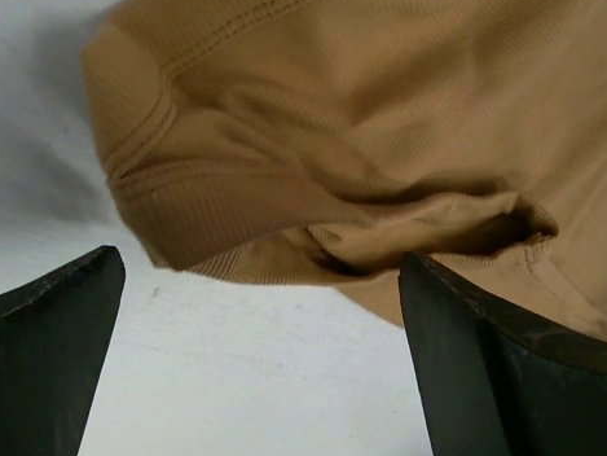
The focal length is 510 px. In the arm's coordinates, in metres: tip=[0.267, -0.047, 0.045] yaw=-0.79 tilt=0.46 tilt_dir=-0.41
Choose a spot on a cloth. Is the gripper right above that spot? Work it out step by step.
Cloth: at (451, 75)
Spot straight below the gripper: (221, 198)
Error right in the picture: about 0.079 m
Error up in the picture: about 0.033 m
Picture right, in the arm's axes = (cos(yaw), sin(yaw)) = (cos(-0.79), sin(-0.79)) = (0.704, -0.710)
Picture up, in the arm's axes = (-sin(yaw), cos(yaw)) = (0.710, 0.704)
Move = error right * picture right + error up * picture up = 0.079 * (0.704, -0.710) + 0.033 * (0.710, 0.704) = (0.079, -0.033) m
Target = tip + move = (0.267, -0.047) + (0.079, -0.033) = (0.346, -0.080) m
Length of the move = sqrt(0.079^2 + (-0.033)^2) = 0.086 m
Lined up (within 0.02 m)? 0.086 >= 0.02, so no
